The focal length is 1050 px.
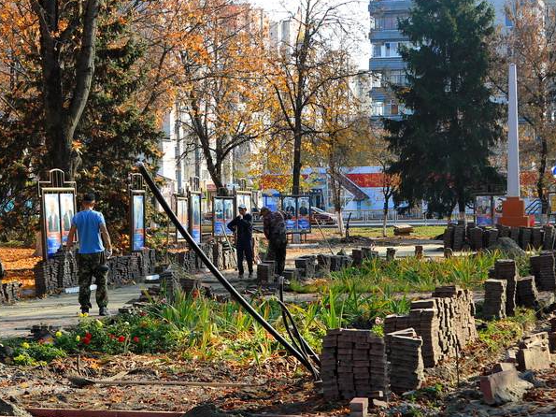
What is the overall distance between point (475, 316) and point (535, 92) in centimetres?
4802

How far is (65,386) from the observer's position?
427 inches

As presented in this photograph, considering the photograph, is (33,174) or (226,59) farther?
(226,59)

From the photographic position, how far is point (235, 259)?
33223 millimetres

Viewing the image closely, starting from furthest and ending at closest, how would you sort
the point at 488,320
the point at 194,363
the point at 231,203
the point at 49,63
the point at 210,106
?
the point at 210,106
the point at 231,203
the point at 49,63
the point at 488,320
the point at 194,363

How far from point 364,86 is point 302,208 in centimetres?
789

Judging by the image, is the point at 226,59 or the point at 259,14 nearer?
the point at 226,59

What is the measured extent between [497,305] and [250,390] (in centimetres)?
629

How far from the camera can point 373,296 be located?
17.0 meters

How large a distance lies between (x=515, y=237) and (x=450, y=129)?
2878cm

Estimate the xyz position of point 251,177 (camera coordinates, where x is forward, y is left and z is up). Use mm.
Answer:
(61977, 1560, 1859)

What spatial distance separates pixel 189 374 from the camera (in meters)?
11.5

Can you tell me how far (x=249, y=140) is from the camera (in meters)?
51.0

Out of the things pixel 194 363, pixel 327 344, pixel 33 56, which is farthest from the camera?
pixel 33 56

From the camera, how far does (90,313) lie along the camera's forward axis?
1755cm

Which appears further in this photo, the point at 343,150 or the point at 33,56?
the point at 343,150

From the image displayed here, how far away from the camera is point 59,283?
2282 cm

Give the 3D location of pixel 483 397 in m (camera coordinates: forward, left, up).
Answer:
(9.22, -1.78, -1.64)

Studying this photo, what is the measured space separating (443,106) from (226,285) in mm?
51695

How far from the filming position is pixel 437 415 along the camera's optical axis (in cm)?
888

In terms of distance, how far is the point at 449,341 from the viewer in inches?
470

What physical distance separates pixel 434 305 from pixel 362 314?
130 inches

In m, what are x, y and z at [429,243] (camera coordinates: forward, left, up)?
(45.88, -6.56, -1.52)
